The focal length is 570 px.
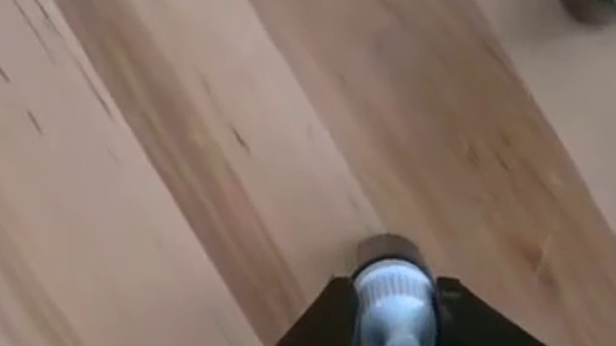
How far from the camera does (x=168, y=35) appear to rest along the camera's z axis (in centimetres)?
14.6

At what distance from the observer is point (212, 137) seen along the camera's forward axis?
146 millimetres

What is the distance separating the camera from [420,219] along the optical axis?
0.134 metres

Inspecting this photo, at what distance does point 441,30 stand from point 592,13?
0.106 ft

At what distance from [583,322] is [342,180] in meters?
0.066

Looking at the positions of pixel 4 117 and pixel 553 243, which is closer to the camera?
pixel 553 243

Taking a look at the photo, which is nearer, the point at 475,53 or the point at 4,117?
the point at 475,53

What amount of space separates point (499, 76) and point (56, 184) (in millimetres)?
119

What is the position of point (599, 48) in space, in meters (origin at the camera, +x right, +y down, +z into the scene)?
(0.063, -0.027, 0.121)

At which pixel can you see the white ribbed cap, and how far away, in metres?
(391, 317), 0.092 metres

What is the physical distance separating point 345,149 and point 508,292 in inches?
2.03

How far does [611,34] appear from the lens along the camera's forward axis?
120mm

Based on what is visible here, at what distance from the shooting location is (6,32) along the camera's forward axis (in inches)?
6.21

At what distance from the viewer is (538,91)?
12.5cm

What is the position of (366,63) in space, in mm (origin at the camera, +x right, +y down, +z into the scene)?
(14, -25, 134)

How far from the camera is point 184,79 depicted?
0.146 m

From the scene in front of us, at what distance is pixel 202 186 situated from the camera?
14.7cm
